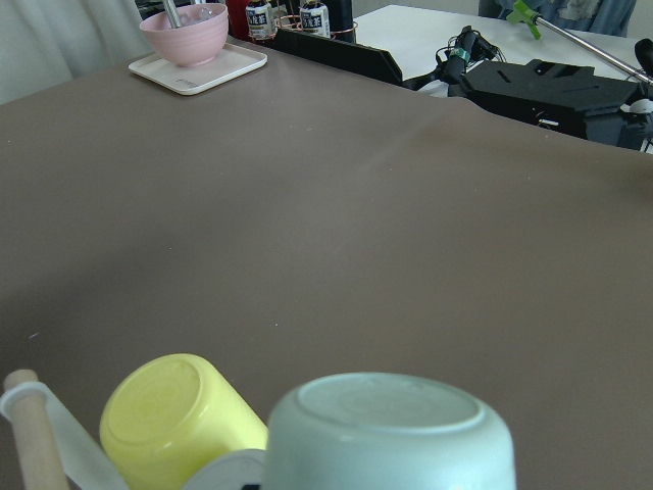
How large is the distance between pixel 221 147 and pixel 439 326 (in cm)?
48.3

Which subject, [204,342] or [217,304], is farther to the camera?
[217,304]

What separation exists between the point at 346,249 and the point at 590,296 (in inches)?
9.52

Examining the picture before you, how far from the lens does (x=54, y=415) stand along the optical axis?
218mm

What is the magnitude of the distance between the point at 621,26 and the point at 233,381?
1433 millimetres

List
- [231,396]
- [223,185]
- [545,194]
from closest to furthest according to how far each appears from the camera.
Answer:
[231,396] < [545,194] < [223,185]

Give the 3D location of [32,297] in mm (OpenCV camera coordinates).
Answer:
(-335, 61, 533)

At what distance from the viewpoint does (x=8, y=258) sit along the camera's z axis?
59.8 centimetres

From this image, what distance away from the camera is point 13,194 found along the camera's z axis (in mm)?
728

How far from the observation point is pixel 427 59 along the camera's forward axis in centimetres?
119.5

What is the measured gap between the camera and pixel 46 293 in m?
0.537

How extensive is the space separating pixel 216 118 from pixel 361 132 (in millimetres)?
281

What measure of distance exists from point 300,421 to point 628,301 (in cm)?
35.8

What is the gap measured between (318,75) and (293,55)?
0.510ft

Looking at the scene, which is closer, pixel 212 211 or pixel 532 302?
pixel 532 302

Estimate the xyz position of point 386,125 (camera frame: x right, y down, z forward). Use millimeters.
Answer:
(91, -185, 738)

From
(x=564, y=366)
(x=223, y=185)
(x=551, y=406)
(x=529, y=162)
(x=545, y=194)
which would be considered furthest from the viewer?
(x=223, y=185)

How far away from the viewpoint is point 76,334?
0.480 metres

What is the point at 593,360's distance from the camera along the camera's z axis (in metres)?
0.380

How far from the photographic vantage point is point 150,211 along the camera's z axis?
0.640 metres

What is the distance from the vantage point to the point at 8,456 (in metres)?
0.383

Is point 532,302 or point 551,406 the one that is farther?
point 532,302

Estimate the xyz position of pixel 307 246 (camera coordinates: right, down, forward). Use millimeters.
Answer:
(-23, 3, 538)
